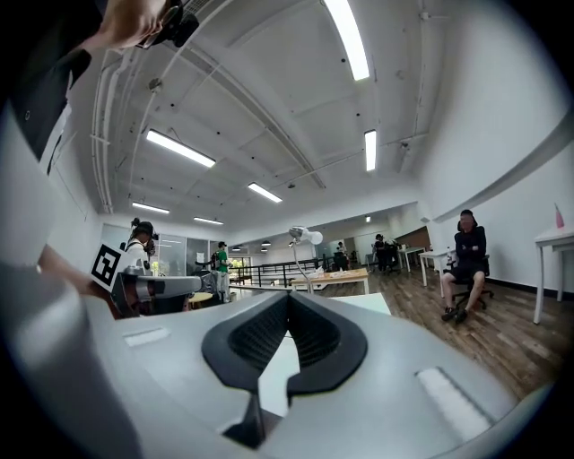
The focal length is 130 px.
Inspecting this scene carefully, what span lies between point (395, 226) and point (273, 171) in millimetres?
5147

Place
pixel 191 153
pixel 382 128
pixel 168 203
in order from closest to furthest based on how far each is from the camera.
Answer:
pixel 191 153 < pixel 382 128 < pixel 168 203

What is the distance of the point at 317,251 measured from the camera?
18.162 feet

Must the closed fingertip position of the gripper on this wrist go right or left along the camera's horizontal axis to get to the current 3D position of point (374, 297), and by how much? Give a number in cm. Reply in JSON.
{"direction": "right", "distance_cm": 57.1}

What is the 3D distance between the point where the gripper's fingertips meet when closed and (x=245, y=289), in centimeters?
613.3

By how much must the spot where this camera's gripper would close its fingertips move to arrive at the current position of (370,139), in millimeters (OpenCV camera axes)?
(1364, -1510, 1736)

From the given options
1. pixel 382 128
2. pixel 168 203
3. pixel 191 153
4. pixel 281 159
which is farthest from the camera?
pixel 168 203

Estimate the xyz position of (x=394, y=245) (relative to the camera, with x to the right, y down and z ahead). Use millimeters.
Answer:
(3678, 685, 4062)

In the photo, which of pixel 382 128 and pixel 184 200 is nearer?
pixel 382 128

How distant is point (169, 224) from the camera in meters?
4.405

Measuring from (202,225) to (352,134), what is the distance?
6.552 meters

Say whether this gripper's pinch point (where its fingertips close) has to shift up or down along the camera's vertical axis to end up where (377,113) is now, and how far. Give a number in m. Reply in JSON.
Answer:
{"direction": "up", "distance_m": 2.165}

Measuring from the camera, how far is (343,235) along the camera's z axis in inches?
203.29

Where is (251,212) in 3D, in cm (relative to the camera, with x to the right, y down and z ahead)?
(-174.0, -58.6, 594.3)

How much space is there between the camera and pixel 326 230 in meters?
5.400

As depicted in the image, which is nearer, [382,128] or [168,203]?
[382,128]

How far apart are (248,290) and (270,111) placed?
5774 millimetres

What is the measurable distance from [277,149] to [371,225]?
14.759ft

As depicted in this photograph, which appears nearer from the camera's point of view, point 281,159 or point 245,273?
point 281,159

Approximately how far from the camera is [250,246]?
5.707m

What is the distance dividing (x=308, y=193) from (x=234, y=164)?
2.655 metres

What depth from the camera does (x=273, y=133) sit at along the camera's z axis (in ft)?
7.517

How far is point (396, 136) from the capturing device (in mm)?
2256

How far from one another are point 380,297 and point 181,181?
5303mm

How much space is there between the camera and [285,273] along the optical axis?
15.756 ft

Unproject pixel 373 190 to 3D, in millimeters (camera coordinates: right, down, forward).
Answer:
(2540, -1079, 3666)

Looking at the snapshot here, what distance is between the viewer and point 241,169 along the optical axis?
352.2 cm
